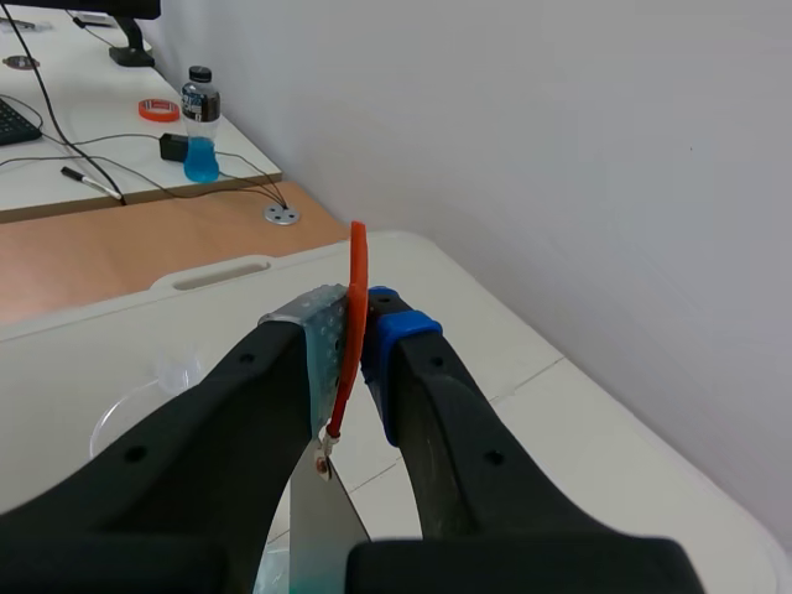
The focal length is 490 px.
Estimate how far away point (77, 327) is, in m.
0.417
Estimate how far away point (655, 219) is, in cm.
57.2
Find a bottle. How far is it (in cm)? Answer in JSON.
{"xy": [199, 95], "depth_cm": 90.2}
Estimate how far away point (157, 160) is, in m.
1.036
